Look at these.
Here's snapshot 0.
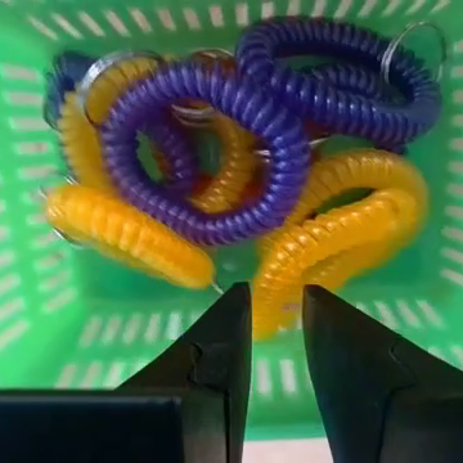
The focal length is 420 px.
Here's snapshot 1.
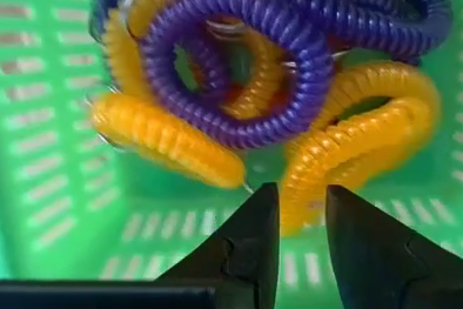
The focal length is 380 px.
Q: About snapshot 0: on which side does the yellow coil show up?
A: left
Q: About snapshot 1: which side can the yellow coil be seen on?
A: left
